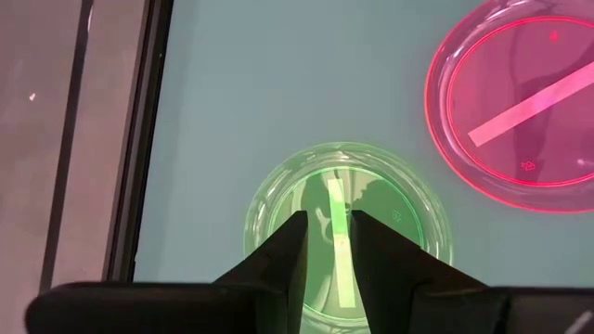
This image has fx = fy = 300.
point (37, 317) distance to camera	3.6 cm
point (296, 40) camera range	26.2 cm
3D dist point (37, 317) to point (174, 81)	29.1 cm
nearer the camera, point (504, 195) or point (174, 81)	Point (504, 195)
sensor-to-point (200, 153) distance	28.0 cm
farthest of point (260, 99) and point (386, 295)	Point (260, 99)
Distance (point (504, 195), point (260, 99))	20.5 cm
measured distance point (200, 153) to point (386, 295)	24.1 cm
